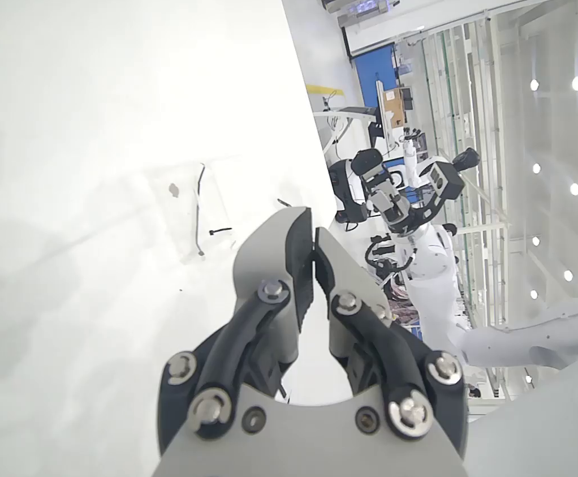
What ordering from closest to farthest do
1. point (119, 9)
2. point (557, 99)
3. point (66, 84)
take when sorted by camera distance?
point (66, 84), point (119, 9), point (557, 99)

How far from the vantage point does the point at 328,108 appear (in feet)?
11.137

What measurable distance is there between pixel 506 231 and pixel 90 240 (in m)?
6.577

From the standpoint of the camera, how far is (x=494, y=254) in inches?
207.00

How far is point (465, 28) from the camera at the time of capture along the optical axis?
4.291m

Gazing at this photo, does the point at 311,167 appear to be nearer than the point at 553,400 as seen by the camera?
No

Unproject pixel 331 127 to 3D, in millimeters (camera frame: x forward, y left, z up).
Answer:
(3130, -507, 1325)

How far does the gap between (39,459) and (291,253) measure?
0.186 metres

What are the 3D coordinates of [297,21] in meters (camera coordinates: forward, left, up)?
(2.838, -0.078, 2.401)

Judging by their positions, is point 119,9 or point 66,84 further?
point 119,9

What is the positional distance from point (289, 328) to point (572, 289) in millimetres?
6521

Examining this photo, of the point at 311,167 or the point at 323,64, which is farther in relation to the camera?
the point at 323,64

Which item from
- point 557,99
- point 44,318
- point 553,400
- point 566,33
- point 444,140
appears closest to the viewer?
point 44,318

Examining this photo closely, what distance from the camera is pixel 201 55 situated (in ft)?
1.095

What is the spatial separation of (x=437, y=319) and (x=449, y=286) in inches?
3.37

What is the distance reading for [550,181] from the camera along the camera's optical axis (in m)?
4.145

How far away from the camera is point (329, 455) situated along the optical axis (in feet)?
0.180

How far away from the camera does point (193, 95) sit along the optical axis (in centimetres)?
31.2

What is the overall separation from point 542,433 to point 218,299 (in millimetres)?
436

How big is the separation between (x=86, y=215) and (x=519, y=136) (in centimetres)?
644.2

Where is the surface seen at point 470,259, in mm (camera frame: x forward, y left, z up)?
(5486, -3911, -460)

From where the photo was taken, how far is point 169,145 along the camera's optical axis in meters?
0.274

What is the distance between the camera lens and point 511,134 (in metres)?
4.541
